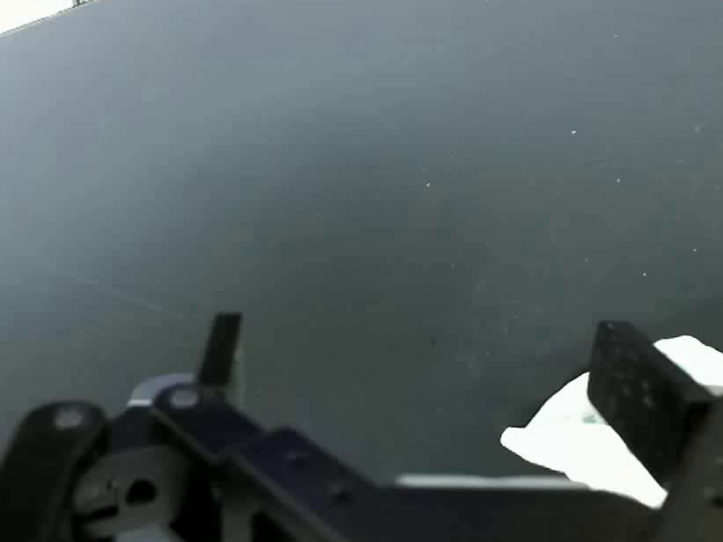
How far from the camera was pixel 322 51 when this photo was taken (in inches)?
19.08

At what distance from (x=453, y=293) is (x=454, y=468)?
19.6 cm

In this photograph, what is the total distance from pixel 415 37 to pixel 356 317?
0.784ft

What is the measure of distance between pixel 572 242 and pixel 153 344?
37.8 cm

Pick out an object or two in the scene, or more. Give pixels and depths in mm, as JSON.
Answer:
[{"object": "cloth", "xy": [586, 443], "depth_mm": 623}]

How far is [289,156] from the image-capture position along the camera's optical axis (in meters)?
0.513

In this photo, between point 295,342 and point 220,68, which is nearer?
point 220,68

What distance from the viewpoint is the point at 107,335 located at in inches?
21.93

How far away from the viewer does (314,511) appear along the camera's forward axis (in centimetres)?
8.2

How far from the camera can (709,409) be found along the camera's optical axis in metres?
0.126

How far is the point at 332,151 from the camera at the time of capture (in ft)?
1.695

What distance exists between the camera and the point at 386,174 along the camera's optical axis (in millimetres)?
530

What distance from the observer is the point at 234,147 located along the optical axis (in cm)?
50.5

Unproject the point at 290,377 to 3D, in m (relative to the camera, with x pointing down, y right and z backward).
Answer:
(0.099, -0.067, -0.597)

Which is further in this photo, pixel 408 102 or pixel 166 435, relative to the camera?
pixel 408 102

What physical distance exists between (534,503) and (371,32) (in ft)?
1.451

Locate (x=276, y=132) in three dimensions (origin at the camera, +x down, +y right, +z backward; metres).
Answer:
(-0.110, -0.068, -0.504)

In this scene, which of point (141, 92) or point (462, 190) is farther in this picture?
point (462, 190)
